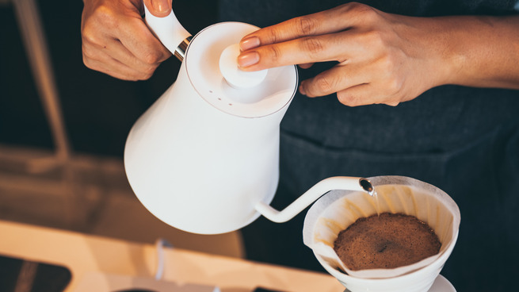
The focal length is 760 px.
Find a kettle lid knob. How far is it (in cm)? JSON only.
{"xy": [236, 72], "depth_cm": 58.5}
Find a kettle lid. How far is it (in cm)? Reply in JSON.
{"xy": [240, 83], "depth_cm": 58.7}
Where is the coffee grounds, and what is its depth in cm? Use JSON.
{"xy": [386, 242], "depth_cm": 58.8}
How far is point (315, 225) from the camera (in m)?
0.599
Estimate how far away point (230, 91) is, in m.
0.589
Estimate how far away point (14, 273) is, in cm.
87.3
